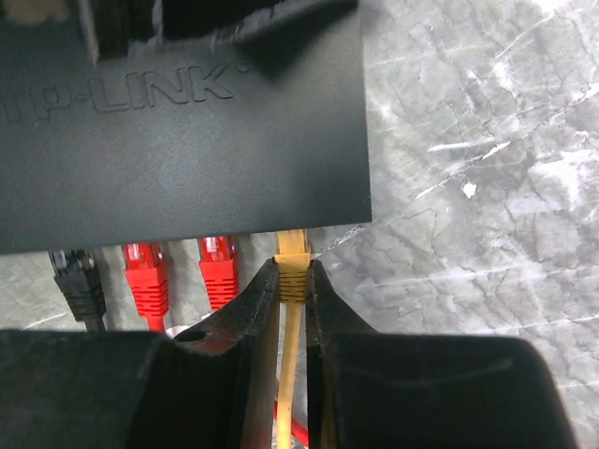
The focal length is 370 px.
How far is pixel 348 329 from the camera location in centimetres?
7.7

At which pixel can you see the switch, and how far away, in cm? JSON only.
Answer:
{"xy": [178, 140], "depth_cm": 11.5}

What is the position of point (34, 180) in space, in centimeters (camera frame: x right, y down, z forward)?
(-8.9, -1.4, 12.0)

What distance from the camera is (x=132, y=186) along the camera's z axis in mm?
119

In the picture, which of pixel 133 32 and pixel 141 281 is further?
pixel 141 281

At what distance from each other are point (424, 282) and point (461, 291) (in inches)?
0.66

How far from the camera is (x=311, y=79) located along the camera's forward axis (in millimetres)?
110

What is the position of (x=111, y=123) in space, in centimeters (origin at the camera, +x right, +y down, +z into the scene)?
(-6.0, -3.1, 11.4)

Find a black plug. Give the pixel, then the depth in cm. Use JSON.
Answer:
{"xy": [80, 276], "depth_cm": 14.4}

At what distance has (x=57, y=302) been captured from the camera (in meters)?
0.161

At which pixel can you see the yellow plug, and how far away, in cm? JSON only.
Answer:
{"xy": [293, 251], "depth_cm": 13.7}

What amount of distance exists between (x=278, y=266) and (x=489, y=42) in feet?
0.360

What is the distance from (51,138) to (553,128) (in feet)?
0.576

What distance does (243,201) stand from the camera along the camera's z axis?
0.396ft

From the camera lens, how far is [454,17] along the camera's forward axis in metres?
0.129

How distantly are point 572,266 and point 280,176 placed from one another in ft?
0.420

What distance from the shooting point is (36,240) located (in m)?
0.126

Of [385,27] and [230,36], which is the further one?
[385,27]

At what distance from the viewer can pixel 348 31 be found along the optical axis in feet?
0.350
